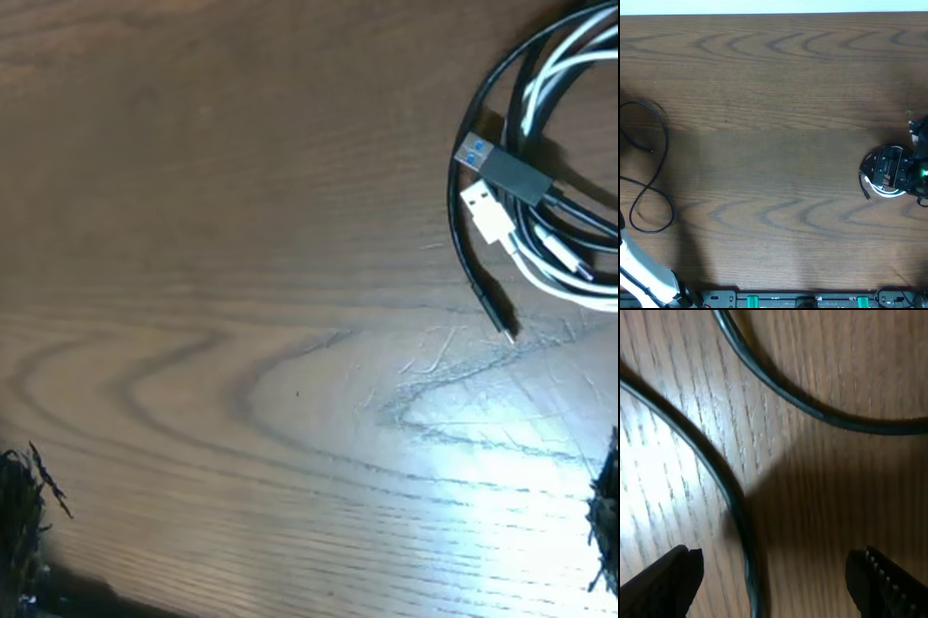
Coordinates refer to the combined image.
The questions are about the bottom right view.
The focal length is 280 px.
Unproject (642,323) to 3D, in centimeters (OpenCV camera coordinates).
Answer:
(-4.5, -4.8, 9.4)

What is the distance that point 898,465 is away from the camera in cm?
9.7

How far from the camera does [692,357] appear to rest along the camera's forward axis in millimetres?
95

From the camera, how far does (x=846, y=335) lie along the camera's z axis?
89mm

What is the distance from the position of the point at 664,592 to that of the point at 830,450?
68 millimetres

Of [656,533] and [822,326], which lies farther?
[656,533]

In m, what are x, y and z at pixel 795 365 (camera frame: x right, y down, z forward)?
(0.007, -0.033, 0.093)

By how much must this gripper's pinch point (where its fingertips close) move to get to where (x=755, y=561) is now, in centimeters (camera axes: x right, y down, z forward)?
(-0.7, 0.5, 1.7)

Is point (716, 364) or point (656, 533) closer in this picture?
point (716, 364)

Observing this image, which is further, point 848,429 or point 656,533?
point 656,533

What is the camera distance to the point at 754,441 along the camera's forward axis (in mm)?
101

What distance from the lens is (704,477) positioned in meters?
0.11

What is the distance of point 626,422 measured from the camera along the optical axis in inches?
4.08

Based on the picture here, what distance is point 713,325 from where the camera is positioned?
0.302 feet

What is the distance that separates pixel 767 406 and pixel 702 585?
0.08 m

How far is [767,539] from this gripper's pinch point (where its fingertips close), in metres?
0.02

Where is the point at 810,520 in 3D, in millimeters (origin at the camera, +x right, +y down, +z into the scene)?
(14, 21, 106)

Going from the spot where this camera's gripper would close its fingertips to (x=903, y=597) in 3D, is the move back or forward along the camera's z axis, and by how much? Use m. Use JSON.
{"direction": "back", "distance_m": 0.032}

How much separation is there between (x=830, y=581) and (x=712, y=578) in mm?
50

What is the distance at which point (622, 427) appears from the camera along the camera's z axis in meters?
0.10

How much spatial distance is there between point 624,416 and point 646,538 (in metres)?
0.05

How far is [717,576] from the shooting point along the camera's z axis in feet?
0.39

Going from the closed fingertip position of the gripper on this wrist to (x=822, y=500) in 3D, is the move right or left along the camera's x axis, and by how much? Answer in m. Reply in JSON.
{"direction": "right", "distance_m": 0.019}

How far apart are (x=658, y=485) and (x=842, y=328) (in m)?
0.09
